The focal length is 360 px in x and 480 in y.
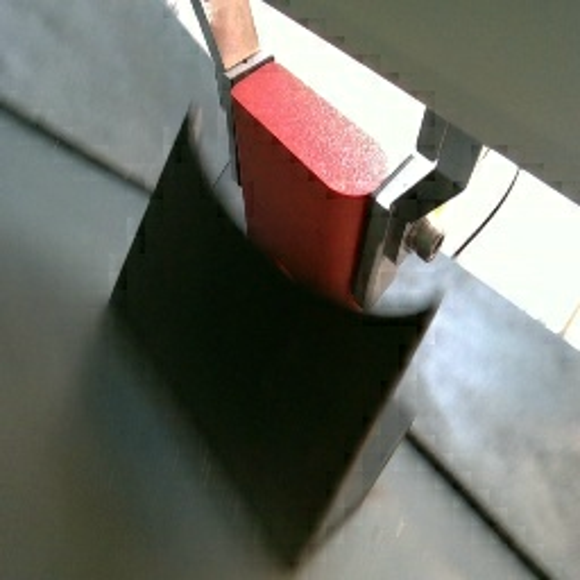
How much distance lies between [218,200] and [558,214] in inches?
20.37

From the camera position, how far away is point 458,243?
1.739ft

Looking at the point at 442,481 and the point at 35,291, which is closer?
the point at 35,291

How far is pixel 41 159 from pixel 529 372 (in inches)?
17.44

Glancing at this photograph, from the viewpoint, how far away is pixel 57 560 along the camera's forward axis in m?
0.070

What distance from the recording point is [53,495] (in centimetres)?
7.9

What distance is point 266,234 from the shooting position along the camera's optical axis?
0.639 feet

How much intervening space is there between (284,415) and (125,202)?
10.23 inches

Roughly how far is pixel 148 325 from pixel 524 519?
0.295 meters

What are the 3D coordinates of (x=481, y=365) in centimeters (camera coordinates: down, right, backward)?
(5.4, 19.3, -34.4)

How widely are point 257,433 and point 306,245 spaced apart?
2.98 inches

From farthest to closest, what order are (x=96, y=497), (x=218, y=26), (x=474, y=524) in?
(x=474, y=524) > (x=218, y=26) > (x=96, y=497)

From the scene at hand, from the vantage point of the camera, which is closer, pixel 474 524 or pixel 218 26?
pixel 218 26

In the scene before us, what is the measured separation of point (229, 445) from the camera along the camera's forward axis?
0.123m

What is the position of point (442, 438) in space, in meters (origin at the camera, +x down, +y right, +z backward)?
(0.094, 0.136, -0.301)

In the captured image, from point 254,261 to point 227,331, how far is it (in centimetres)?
2.2

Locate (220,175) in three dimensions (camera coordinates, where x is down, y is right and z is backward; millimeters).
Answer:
(-125, -89, -508)

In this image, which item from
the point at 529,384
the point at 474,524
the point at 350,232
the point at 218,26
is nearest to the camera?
the point at 350,232

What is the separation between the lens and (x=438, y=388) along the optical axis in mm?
327

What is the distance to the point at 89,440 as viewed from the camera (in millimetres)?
96

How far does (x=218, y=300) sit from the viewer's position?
0.134 meters

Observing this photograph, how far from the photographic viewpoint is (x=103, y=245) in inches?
8.10

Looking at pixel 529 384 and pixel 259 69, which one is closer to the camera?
pixel 259 69
